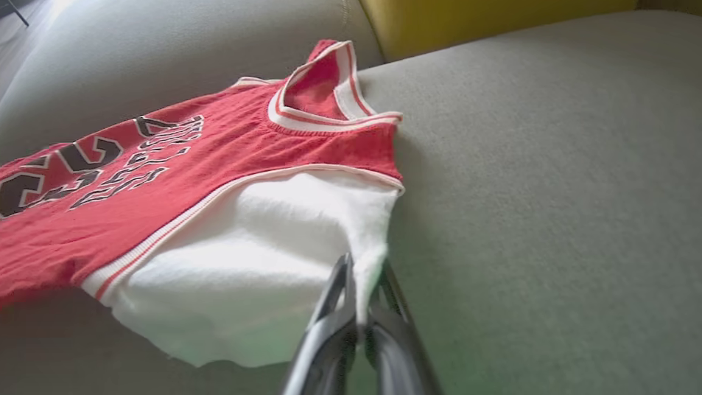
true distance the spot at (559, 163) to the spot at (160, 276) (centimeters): 23.0
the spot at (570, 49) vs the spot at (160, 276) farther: spot at (570, 49)
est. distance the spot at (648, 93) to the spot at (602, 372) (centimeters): 21.5
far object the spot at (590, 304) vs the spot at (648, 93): spot at (648, 93)
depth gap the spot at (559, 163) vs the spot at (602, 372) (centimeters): 7.5
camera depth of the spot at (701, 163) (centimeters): 21.1
